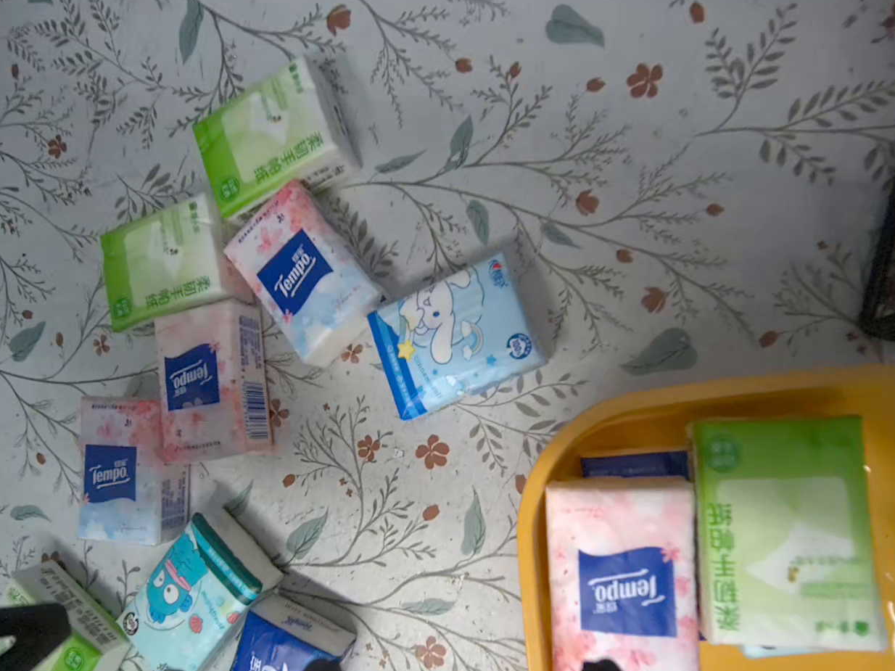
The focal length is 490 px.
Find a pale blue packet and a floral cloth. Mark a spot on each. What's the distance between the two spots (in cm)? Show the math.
Pale blue packet: pixel (455, 340), depth ≈ 23.2 cm
Floral cloth: pixel (678, 210), depth ≈ 24.1 cm
Gap in the image plane ≈ 12.6 cm
Depth gap = 24.1 - 23.2 = 0.9 cm
Total distance = √(gap in the image plane² + depth gap²) = √(12.6² + 0.9²) = 12.6 cm
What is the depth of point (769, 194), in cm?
23.3
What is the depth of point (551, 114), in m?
0.257
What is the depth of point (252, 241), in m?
0.258
